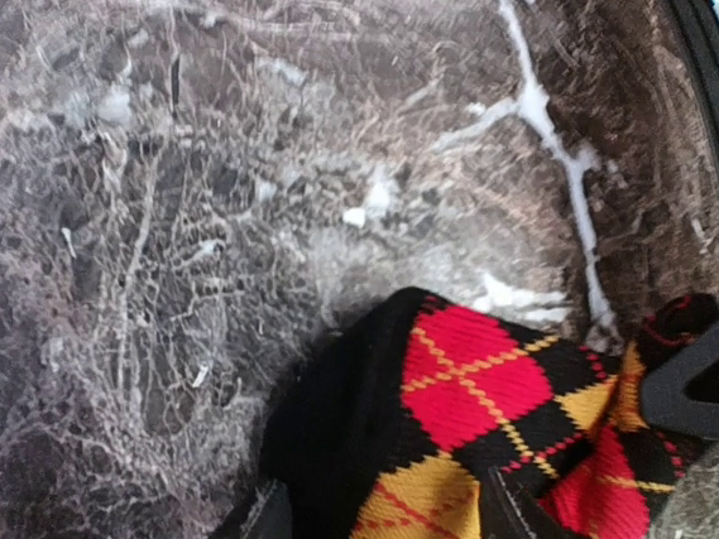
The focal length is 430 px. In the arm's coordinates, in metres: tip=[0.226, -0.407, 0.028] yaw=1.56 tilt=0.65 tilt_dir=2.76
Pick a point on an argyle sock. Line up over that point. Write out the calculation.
Argyle sock: at (435, 393)
Going straight down, the gripper lands at: (386, 494)
Error right in the picture ≈ 0.013 m
Error up in the picture ≈ 0.025 m
Picture right, in the arm's axes = (cos(yaw), sin(yaw)) = (cos(1.56), sin(1.56)) = (0.011, 1.000)
Picture up, in the arm's axes = (-sin(yaw), cos(yaw)) = (-1.000, 0.011)
Move = error right * picture right + error up * picture up = 0.013 * (0.011, 1.000) + 0.025 * (-1.000, 0.011) = (-0.025, 0.013) m
Target = tip + move = (0.226, -0.407) + (-0.025, 0.013) = (0.201, -0.394) m
Distance to move = sqrt((-0.025)^2 + 0.013^2) = 0.028 m
Lined up already (within 0.02 m)? 0.028 >= 0.02, so no
